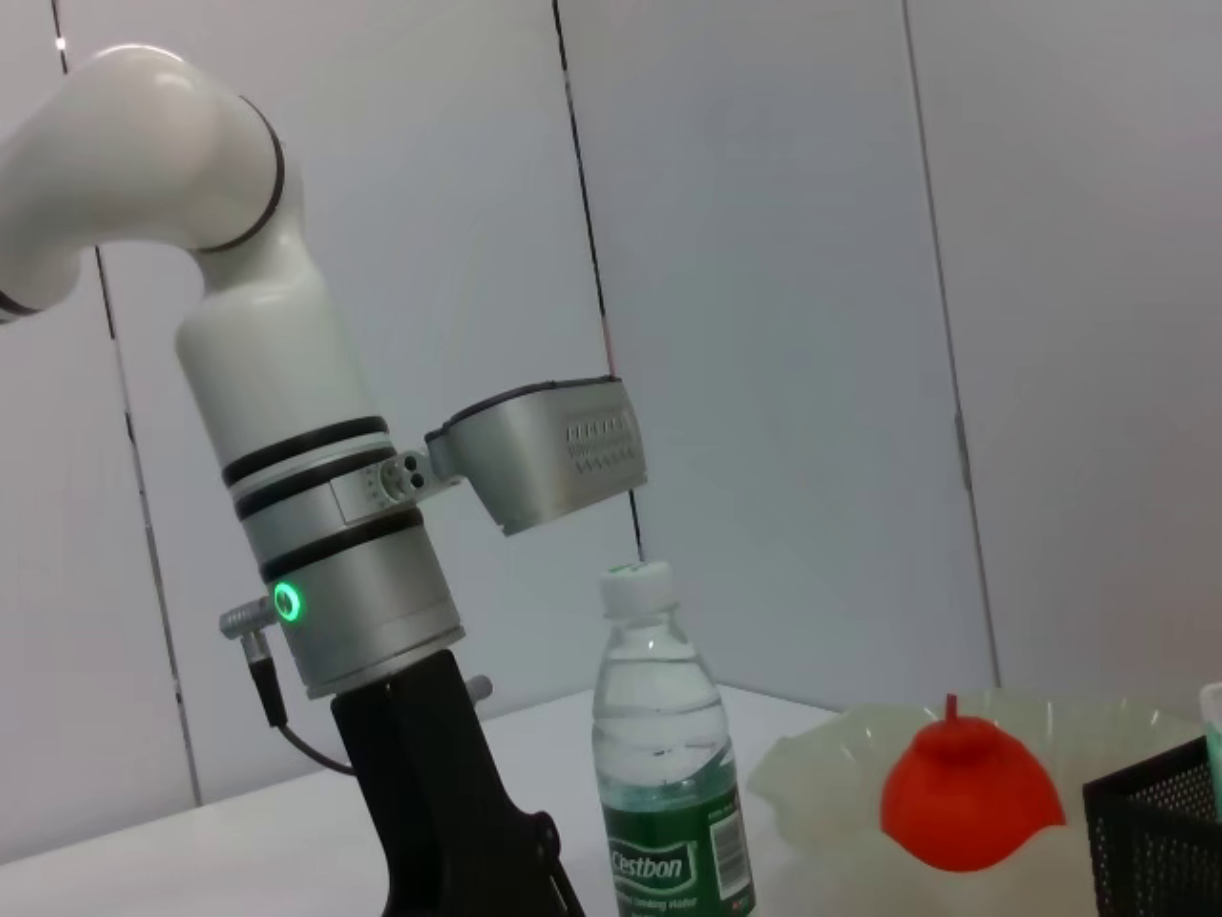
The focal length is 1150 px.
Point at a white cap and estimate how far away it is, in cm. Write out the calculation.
Location: (638, 591)
Endpoints: (602, 596), (673, 584)
Apparent size = sqrt((673 - 602)^2 + (596 - 584)^2) = 72 px
Real size: about 3.1 cm
Depth = focal length * real size / apparent size = 1150 * 3.1 / 72 = 49.5 cm
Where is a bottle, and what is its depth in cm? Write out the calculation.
Location: (663, 755)
Endpoints: (595, 754), (727, 734)
Apparent size = sqrt((727 - 595)^2 + (754 - 734)^2) = 134 px
Real size: about 5.7 cm
Depth = focal length * real size / apparent size = 1150 * 5.7 / 134 = 48.9 cm
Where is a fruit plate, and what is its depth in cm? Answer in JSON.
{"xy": [821, 778], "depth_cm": 60.6}
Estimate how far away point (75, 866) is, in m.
0.777
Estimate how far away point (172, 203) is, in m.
0.394
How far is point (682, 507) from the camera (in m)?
0.995
